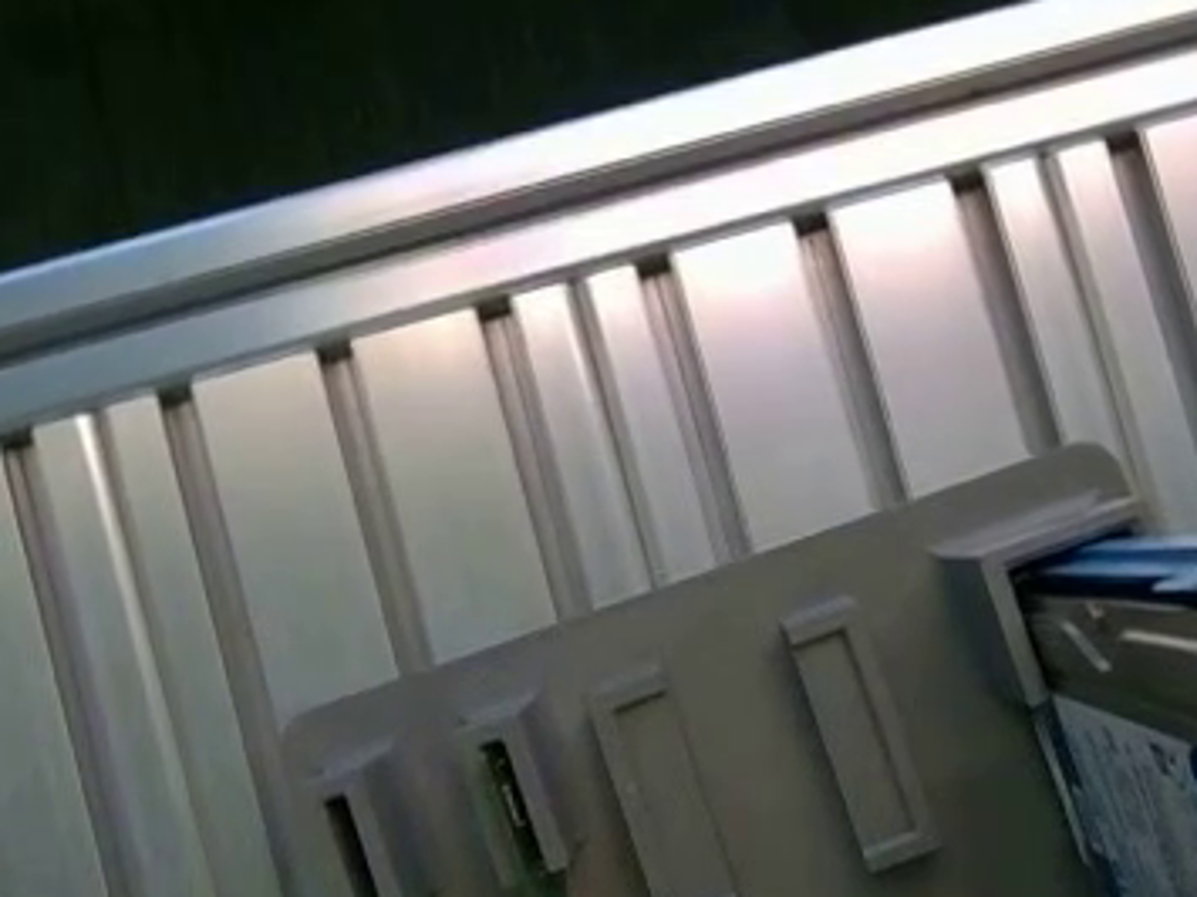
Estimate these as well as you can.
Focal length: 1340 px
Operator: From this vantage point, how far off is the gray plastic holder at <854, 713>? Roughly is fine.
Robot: 303 mm
